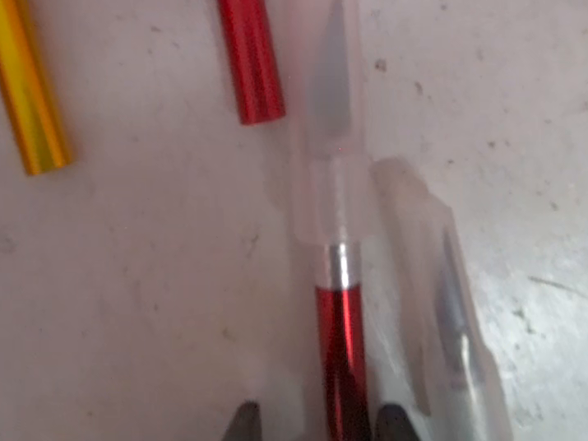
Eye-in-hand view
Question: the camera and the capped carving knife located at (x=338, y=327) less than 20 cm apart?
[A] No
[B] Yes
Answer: B

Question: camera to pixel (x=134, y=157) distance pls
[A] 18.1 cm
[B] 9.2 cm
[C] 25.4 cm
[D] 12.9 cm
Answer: B

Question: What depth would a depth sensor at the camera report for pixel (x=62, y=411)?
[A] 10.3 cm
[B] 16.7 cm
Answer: A

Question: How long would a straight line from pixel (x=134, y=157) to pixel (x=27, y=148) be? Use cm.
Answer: 1.6 cm.

